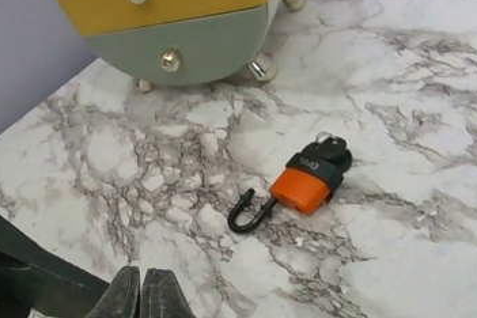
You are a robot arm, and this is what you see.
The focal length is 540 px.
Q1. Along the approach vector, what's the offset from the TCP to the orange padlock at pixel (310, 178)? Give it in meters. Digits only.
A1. 0.201

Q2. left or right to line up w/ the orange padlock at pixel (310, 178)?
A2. right

